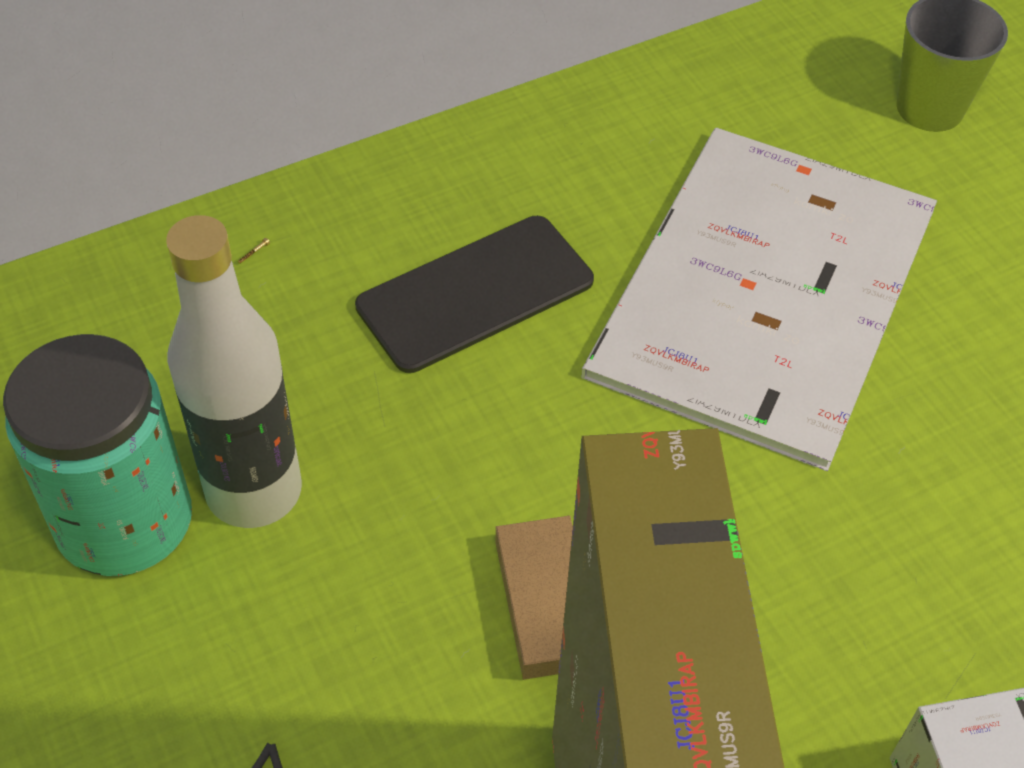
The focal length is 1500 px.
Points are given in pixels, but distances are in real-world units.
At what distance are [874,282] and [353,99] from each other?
4.815ft

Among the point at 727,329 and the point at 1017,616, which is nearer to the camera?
the point at 1017,616

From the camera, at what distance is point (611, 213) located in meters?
1.073

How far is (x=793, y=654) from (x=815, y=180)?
374 millimetres

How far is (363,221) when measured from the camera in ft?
3.493

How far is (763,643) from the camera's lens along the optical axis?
87.4cm

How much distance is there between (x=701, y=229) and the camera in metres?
1.050

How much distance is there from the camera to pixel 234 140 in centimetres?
229.4

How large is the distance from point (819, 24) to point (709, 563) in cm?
75.1

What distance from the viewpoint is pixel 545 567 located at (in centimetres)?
87.8

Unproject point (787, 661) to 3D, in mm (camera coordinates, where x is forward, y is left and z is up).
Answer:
(867, -160, -161)

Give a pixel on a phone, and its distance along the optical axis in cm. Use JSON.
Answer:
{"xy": [473, 293], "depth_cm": 101.6}

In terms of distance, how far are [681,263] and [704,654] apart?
20.73 inches

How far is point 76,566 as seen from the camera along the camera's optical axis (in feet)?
2.916

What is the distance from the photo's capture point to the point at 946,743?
30.13 inches

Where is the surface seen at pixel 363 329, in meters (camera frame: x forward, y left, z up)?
(1.007, 0.100, 0.037)

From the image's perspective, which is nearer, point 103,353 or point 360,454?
point 103,353

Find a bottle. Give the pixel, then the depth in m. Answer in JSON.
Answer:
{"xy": [229, 383], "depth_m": 0.799}

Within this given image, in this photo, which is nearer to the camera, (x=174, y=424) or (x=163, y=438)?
(x=163, y=438)
